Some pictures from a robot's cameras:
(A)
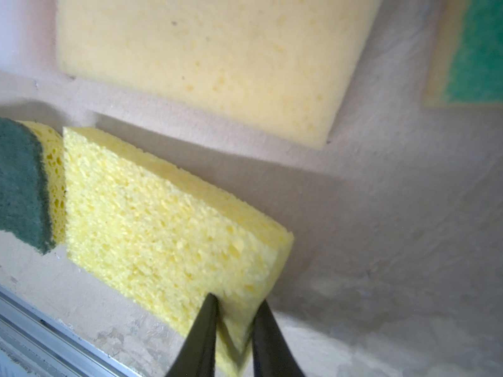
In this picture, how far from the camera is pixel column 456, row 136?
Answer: Approximately 7.9cm.
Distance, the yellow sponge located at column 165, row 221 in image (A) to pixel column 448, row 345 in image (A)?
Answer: Approximately 12.8cm.
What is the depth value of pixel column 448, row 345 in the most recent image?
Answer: Approximately 9.6cm.
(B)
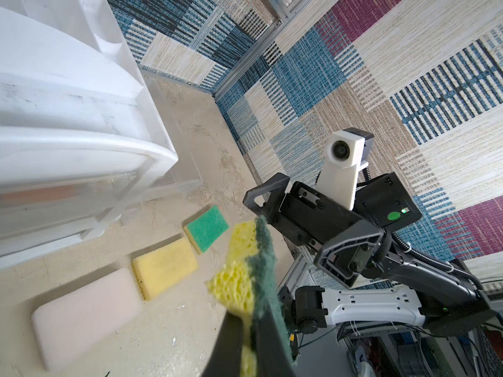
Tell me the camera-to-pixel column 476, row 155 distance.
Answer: Approximately 56.6cm.
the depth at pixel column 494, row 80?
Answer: Approximately 52.3cm.
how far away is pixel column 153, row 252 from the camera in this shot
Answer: Approximately 39.2cm.
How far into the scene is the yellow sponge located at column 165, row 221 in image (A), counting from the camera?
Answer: Approximately 8.6cm.
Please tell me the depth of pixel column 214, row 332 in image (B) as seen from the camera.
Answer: Approximately 42.9cm.
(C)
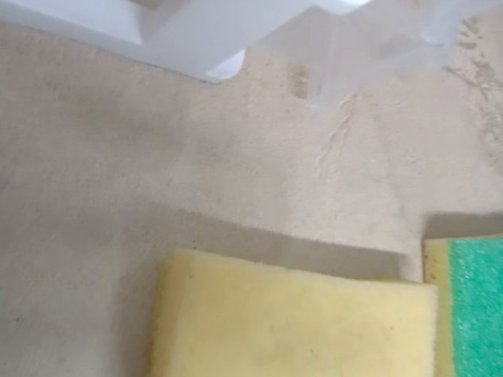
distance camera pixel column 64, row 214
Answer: Approximately 14.2cm.
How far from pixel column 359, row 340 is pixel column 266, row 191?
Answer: Approximately 6.2cm.
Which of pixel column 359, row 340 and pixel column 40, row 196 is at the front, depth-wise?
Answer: Pixel column 40, row 196.
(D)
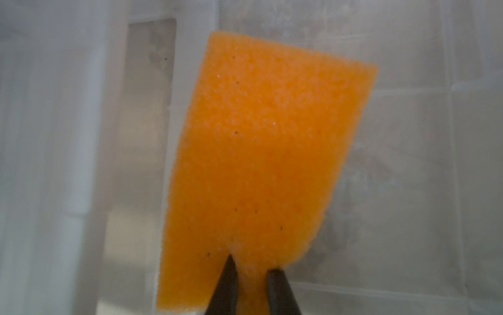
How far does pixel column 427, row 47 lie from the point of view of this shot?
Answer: Approximately 9.8cm.
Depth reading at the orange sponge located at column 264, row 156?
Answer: Approximately 8.7cm.
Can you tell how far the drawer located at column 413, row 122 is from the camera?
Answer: Approximately 9.8cm.
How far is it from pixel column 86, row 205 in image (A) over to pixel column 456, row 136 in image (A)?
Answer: Approximately 15.8cm.
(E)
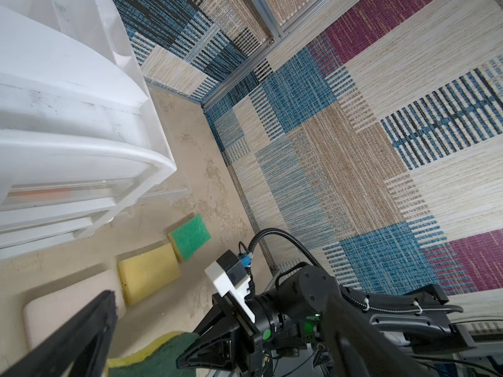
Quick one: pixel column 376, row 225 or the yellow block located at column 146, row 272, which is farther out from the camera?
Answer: Pixel column 376, row 225.
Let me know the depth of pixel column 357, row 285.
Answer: Approximately 78.4cm.
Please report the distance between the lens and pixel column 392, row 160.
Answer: Approximately 69.9cm.
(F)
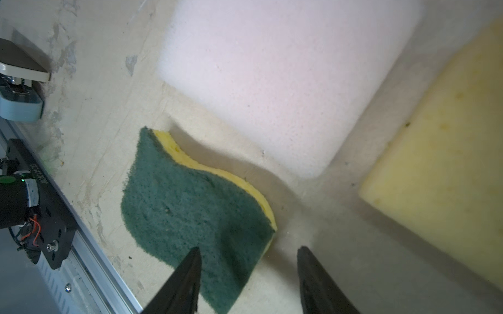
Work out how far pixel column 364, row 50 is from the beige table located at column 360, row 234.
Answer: Approximately 8.0cm.
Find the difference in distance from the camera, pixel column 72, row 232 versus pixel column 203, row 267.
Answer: Approximately 10.5cm.
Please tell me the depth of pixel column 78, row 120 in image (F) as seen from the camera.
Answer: Approximately 20.7cm.
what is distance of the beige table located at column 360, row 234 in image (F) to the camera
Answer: Approximately 9.6cm.
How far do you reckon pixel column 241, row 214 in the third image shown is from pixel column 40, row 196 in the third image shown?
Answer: Approximately 6.4cm.
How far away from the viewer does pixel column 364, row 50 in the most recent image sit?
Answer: Approximately 7.3cm.
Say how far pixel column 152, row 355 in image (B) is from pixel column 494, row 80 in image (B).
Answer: Approximately 93.4cm.
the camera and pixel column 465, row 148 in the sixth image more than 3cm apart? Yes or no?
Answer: Yes.
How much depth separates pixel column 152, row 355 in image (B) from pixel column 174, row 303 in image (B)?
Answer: Approximately 5.7cm.
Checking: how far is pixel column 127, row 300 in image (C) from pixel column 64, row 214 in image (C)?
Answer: Approximately 3.0cm.
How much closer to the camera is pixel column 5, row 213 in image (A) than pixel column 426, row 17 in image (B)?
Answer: 43.7cm.
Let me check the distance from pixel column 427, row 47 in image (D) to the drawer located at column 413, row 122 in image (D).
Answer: Approximately 3.4cm.
